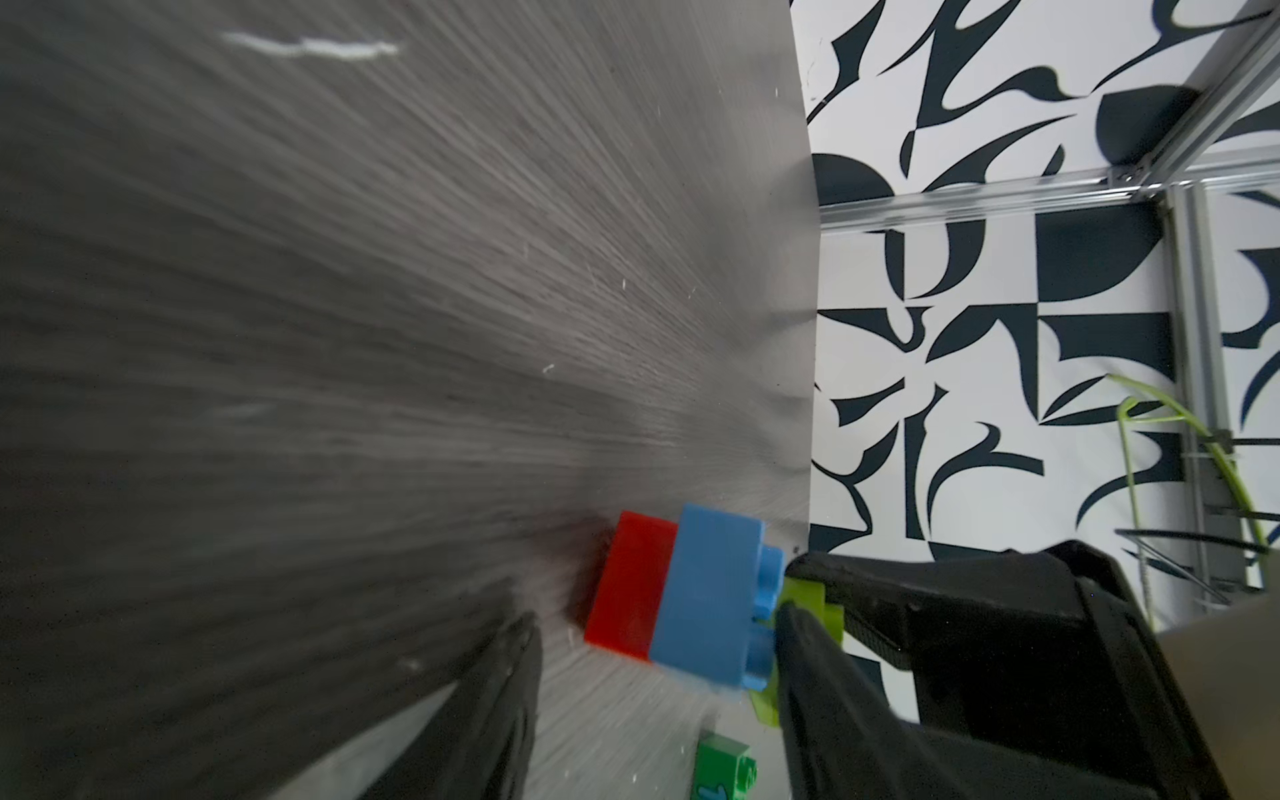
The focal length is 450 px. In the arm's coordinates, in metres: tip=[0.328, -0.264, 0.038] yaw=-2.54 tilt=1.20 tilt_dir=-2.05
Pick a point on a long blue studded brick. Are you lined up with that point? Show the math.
Long blue studded brick: at (722, 585)
Going straight down, the gripper lands at: (652, 637)
Error right in the image ≈ 0.003 m
Error up in the image ≈ 0.012 m
Image right, in the arm's axes = (cos(yaw), sin(yaw)) = (cos(-2.54), sin(-2.54)) = (-0.824, -0.566)
Image up, in the arm's axes = (-sin(yaw), cos(yaw)) = (0.566, -0.824)
Move = error right × image right + error up × image up = 0.003 × (-0.824, -0.566) + 0.012 × (0.566, -0.824) = (0.004, -0.012) m
Goal = tip + move = (0.328, -0.264) + (0.004, -0.012) = (0.332, -0.276) m
Distance to move = √(0.004² + (-0.012)²) = 0.013 m
Lined up (within 0.02 m)? 0.013 < 0.02, so yes
